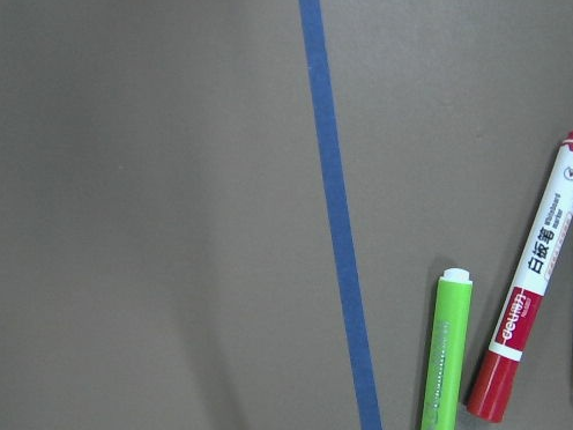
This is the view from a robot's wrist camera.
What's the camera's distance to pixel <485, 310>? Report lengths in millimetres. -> Looks like 261 mm.
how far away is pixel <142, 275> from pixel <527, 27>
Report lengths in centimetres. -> Around 22.4 cm, point to point.
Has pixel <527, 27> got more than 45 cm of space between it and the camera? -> Nope.
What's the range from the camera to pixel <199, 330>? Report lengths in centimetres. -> I'd say 25.5 cm.
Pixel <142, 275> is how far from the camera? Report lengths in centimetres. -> Roughly 25.5 cm.
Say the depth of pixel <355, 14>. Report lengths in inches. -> I'd estimate 10.4 in.
